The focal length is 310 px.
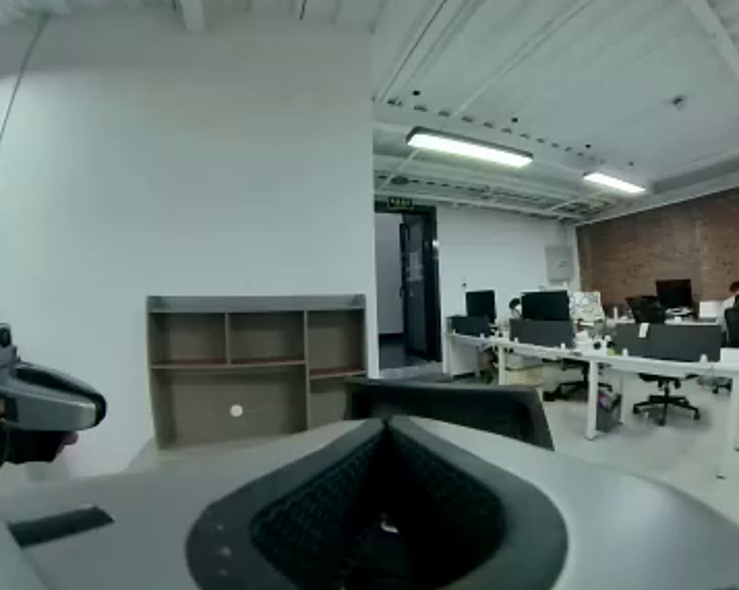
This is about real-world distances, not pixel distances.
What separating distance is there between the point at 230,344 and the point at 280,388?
0.962 ft

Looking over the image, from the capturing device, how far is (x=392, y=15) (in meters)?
1.476

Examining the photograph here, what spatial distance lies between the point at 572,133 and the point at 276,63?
3034mm

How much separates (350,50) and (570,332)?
2880 mm

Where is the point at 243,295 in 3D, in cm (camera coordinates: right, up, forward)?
(-56.6, -0.5, 136.0)

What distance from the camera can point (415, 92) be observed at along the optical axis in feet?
7.452

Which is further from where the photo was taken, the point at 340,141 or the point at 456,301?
the point at 456,301

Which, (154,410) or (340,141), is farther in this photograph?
(340,141)

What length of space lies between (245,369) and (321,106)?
1368 mm

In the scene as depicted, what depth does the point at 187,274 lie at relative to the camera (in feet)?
4.234

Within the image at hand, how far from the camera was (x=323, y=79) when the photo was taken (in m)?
1.493

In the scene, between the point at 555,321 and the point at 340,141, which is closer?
the point at 340,141

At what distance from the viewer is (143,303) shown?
4.034 ft

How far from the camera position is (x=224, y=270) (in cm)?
133.9

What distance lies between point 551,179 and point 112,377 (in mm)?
5084

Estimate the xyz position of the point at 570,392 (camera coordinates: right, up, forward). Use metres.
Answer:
(2.539, -1.282, 3.526)

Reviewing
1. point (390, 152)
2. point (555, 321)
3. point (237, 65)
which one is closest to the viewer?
point (237, 65)

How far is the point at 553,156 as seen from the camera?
120.72 inches

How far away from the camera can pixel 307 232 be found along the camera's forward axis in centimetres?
145.0

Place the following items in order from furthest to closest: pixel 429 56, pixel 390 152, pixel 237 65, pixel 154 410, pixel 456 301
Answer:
1. pixel 456 301
2. pixel 390 152
3. pixel 429 56
4. pixel 237 65
5. pixel 154 410

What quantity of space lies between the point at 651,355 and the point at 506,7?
255.3 centimetres

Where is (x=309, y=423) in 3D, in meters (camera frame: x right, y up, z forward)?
(-0.269, -0.576, 1.356)

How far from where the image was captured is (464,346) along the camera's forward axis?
191.12 inches
